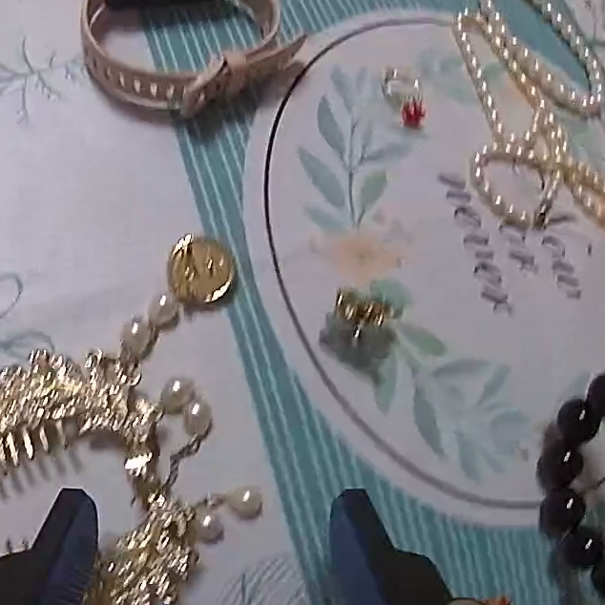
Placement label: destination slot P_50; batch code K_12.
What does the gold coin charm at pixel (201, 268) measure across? About 0.019 meters.
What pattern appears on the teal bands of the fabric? Thin white stripes
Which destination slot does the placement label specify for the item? P_50
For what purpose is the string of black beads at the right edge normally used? Wearing as jewellery
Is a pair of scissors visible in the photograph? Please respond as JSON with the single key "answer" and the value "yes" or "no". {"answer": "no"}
